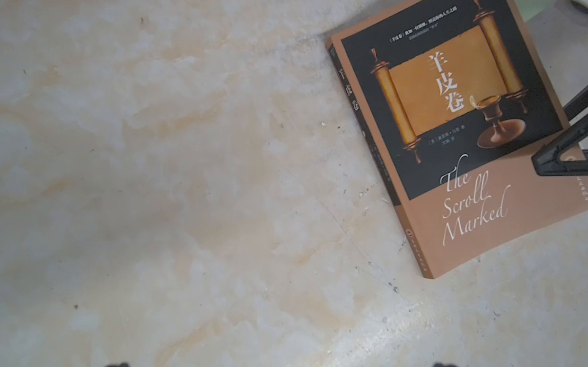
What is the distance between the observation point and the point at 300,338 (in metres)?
0.233

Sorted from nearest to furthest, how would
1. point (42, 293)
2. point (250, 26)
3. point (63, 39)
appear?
point (42, 293) < point (63, 39) < point (250, 26)

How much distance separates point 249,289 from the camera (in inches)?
8.83

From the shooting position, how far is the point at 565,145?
23.9 cm

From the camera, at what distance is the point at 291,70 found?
25.9 cm

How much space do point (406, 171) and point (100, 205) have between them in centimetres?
22.7

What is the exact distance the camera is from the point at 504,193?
0.925 ft

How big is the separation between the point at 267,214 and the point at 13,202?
0.164 meters

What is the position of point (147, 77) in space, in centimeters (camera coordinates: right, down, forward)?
(-10.7, -7.2, 22.0)

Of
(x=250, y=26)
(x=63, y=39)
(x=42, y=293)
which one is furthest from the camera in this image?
(x=250, y=26)

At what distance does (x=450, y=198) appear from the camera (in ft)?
0.889

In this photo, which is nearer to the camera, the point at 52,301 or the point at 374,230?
the point at 52,301

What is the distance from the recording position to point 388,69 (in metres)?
0.264

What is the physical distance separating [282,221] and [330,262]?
0.048 m

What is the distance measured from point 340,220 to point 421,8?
0.572 feet

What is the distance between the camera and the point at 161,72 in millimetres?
224

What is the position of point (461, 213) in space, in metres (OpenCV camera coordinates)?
(0.134, 0.023, 0.273)

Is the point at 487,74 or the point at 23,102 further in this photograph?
the point at 487,74

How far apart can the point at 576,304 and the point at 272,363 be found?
29.9 centimetres

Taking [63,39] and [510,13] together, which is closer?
[63,39]

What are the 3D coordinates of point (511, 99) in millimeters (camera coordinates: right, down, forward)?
(173, -63, 274)

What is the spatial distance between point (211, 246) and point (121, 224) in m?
0.061

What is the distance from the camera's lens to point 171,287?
0.206 metres
